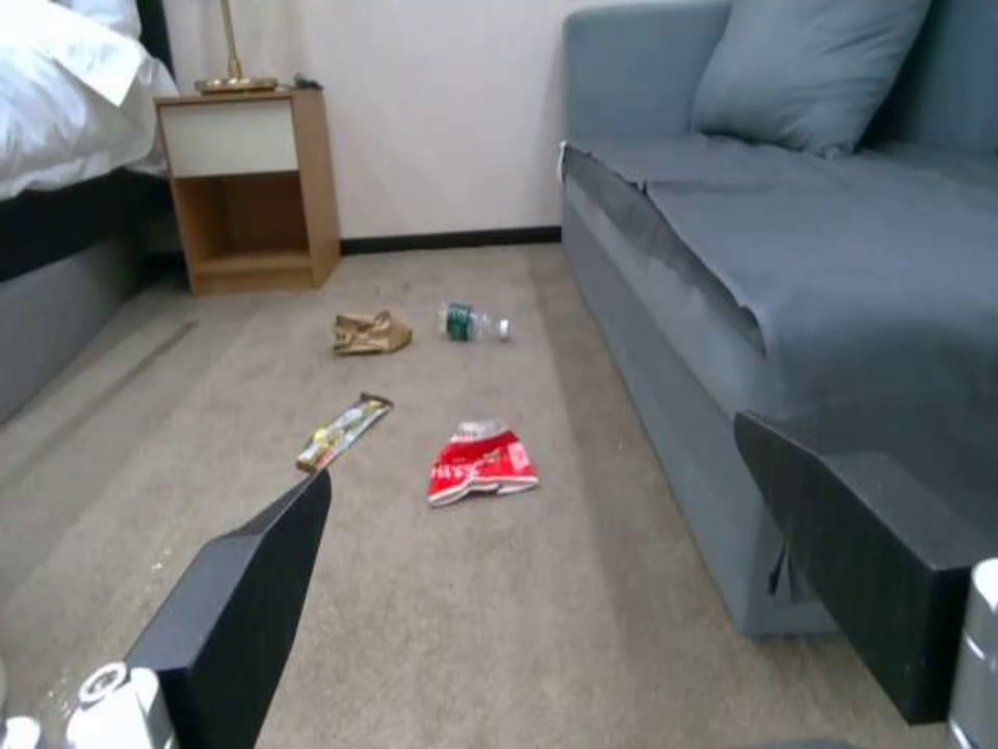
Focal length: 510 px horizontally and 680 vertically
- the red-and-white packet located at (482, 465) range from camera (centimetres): 77.5
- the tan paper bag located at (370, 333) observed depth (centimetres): 116.3
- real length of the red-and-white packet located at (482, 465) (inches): 5.8
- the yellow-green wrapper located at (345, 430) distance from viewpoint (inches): 35.4
